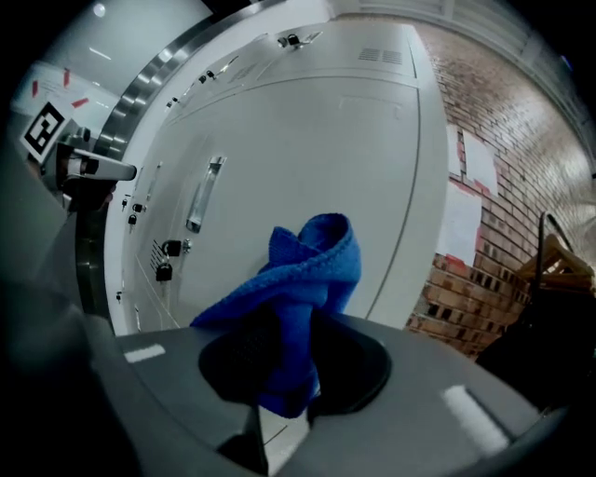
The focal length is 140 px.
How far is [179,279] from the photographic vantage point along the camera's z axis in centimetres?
17.0

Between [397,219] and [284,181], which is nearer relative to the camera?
[397,219]

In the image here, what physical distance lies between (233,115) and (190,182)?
0.418ft

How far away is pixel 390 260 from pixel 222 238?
16.1 centimetres

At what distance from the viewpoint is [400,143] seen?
0.09m

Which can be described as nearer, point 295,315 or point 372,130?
point 295,315

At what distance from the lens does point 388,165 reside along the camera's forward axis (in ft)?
0.32

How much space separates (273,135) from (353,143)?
8.8 centimetres

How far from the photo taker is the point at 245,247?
0.434ft

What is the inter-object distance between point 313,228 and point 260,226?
5.1 cm

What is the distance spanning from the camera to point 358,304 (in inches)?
3.75

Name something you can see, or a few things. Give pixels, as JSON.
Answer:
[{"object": "bunched bright blue terry cloth", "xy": [312, 271]}]

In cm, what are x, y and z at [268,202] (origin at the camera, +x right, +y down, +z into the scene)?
(-2.9, -3.3, 12.8)

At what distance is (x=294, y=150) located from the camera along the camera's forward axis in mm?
125

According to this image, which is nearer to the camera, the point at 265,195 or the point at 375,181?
the point at 375,181

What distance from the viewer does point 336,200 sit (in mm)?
108

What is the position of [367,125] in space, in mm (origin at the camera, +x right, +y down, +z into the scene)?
(64, -106, 104)

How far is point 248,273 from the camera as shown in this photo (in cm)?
12.9
